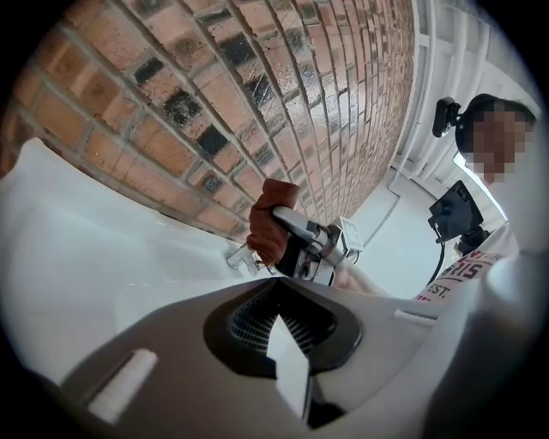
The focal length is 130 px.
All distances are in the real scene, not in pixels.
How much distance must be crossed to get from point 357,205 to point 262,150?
1430 mm

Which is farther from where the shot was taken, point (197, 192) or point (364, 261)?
point (364, 261)

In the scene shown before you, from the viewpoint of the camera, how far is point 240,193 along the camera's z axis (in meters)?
0.302

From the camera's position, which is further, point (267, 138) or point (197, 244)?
point (197, 244)

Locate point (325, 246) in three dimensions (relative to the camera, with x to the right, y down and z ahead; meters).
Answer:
(0.084, 0.047, 0.206)

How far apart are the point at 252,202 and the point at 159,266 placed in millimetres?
259

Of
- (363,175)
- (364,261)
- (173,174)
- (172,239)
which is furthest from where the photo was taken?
(364,261)

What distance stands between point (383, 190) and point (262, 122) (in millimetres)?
1973

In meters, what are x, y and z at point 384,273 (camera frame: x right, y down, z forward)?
(1.344, 0.676, 1.241)

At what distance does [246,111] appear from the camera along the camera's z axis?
0.186 meters

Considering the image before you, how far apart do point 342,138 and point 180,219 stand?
549 millimetres

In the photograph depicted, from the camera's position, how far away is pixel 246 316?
67 millimetres

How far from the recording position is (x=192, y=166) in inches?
7.74

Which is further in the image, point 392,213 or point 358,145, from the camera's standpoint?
point 392,213

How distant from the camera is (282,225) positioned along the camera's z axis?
208 mm

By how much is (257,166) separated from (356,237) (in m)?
0.255

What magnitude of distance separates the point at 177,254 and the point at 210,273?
3.77 inches

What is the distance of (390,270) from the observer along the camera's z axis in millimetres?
1221

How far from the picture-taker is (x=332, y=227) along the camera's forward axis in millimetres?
217

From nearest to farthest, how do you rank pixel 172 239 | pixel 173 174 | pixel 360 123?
pixel 173 174, pixel 172 239, pixel 360 123

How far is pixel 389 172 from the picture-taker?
4.823 feet

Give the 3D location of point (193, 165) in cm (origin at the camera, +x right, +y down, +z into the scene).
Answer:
(-14.4, -9.2, 19.7)

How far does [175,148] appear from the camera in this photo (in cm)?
16.0
